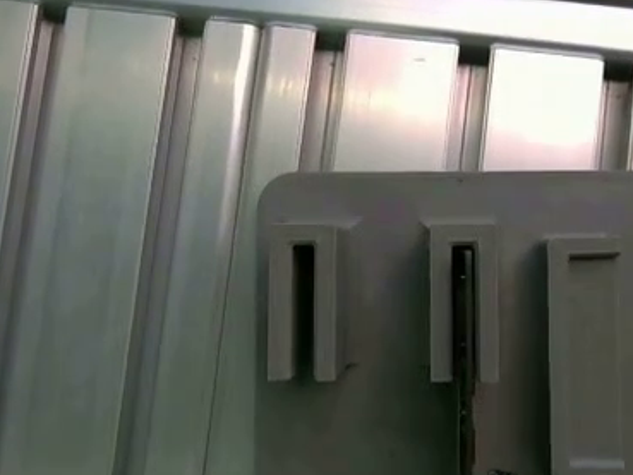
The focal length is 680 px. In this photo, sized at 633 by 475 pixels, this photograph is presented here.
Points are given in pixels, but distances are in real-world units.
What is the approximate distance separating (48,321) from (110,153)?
0.048 meters

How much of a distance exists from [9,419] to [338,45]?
133 mm

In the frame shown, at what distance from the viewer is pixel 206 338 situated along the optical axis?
186mm

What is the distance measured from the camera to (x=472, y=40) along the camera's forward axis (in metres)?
0.178

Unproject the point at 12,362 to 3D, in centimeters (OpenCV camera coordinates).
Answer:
(-8.0, 3.3, 19.3)

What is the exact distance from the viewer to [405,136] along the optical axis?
0.588ft

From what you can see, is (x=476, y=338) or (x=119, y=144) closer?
(x=476, y=338)

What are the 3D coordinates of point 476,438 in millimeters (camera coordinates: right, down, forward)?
(40, 51, 170)

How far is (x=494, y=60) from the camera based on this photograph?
177mm

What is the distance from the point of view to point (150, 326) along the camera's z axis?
0.188 meters

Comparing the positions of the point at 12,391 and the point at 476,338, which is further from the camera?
the point at 12,391

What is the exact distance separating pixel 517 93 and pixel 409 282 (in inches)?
2.29

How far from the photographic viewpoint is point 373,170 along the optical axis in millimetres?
179

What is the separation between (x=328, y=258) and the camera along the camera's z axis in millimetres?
156

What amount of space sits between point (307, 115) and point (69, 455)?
110 mm

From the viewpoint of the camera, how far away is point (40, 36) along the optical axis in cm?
19.5

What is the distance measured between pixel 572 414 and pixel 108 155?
13.7 cm

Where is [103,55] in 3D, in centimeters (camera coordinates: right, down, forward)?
(-5.7, -5.0, 19.0)

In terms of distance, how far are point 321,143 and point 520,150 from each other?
0.053 meters

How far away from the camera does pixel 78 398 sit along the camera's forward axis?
0.191 metres
